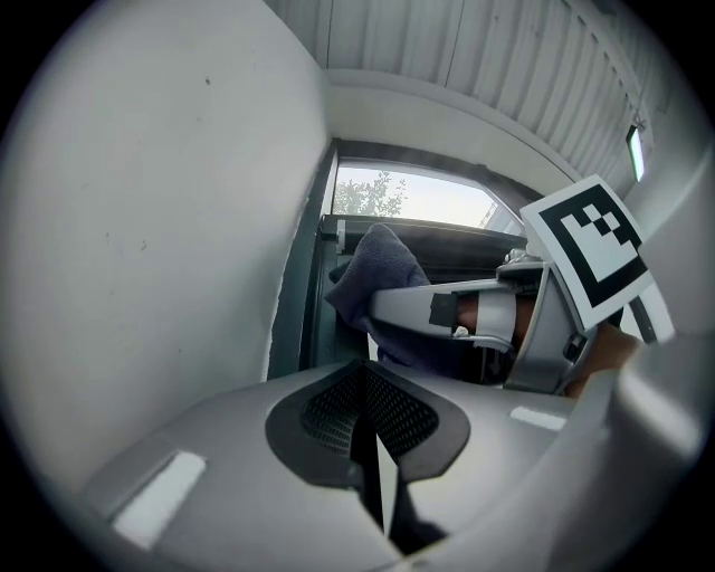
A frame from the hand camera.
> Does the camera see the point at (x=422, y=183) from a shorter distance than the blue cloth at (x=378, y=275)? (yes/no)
no
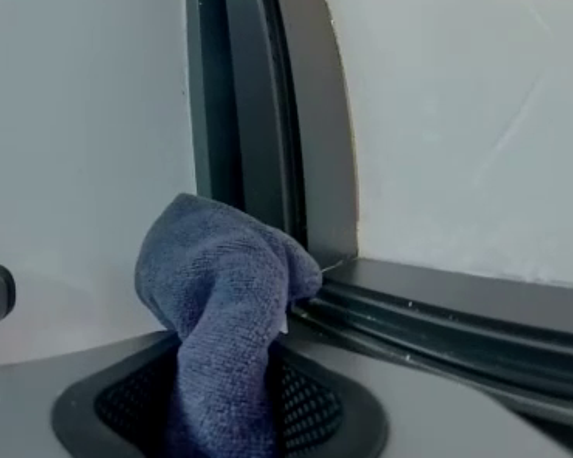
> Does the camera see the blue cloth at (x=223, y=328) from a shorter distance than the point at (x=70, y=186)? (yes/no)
yes
